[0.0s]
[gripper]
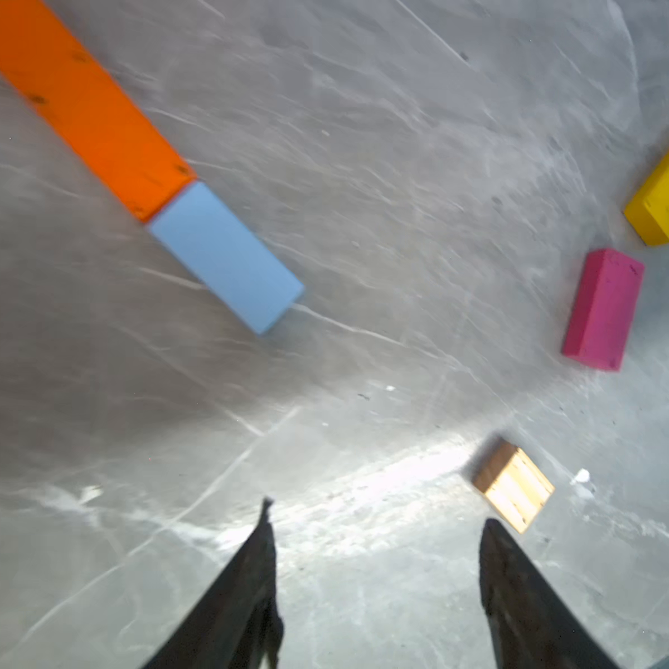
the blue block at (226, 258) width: 3 centimetres.
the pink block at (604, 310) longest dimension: 6 centimetres.
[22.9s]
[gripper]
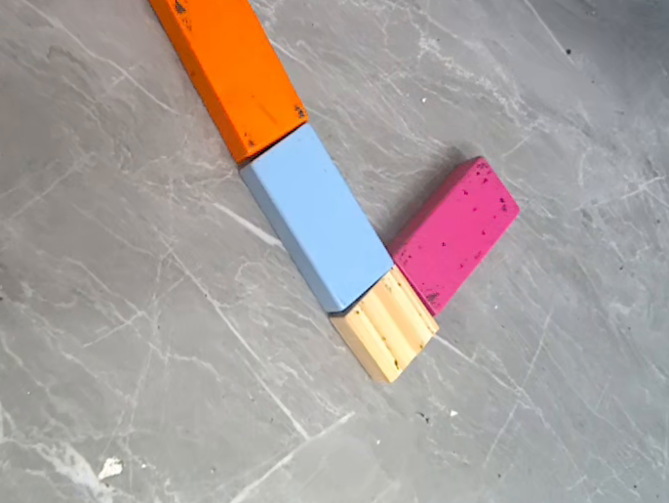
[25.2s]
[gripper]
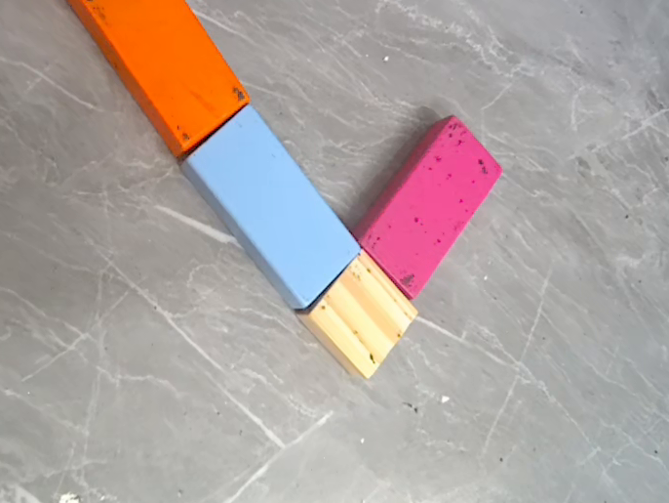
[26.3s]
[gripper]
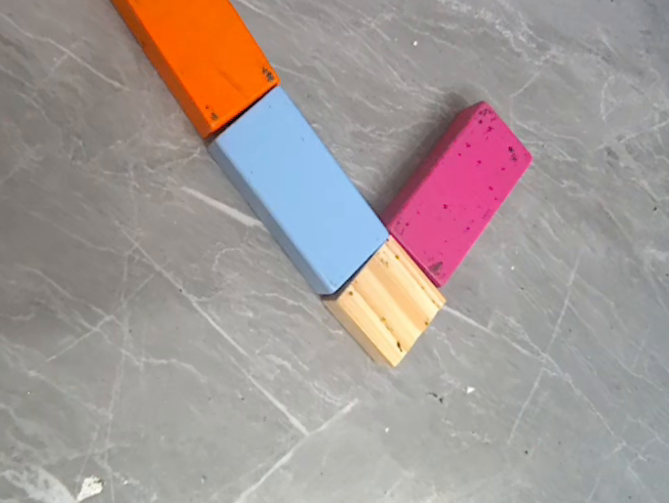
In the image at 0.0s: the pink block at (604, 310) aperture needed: 3 centimetres.
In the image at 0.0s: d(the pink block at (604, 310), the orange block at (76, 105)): 26 centimetres.
